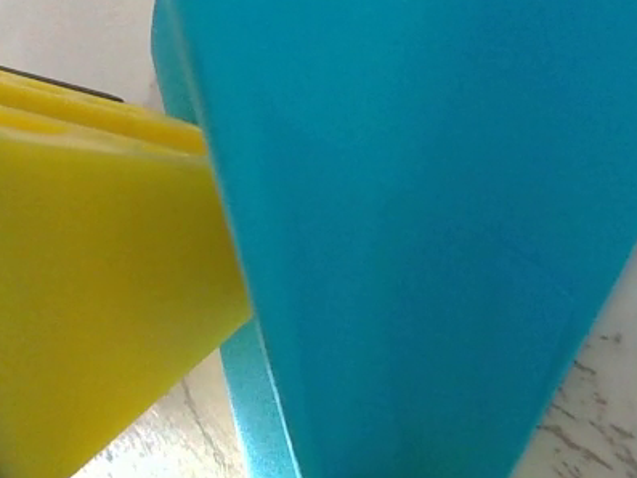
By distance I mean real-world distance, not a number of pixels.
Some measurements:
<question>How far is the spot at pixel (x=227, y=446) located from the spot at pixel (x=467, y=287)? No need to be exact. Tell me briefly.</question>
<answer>Roughly 6 cm in a straight line.</answer>
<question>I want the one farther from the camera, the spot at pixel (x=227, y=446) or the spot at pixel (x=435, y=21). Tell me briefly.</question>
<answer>Looks like the spot at pixel (x=227, y=446).</answer>
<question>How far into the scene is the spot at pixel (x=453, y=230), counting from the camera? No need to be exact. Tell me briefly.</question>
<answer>It's about 8 cm away.</answer>
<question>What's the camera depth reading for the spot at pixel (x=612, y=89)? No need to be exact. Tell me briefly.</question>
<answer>Maybe 7 cm.</answer>
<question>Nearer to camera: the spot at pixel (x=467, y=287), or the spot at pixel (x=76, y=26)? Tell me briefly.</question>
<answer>It looks like the spot at pixel (x=467, y=287) is nearer.</answer>
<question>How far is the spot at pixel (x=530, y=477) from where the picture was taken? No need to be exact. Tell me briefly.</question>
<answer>Maybe 8 cm.</answer>
